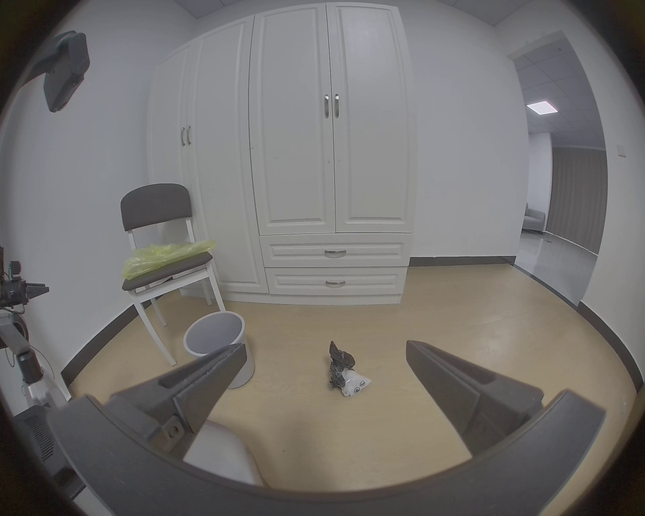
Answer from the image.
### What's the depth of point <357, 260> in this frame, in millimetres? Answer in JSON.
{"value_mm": 901}

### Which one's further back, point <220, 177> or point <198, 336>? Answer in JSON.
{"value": "point <220, 177>"}

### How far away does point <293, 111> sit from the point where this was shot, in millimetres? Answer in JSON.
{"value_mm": 643}

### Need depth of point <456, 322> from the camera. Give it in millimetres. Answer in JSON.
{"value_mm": 795}

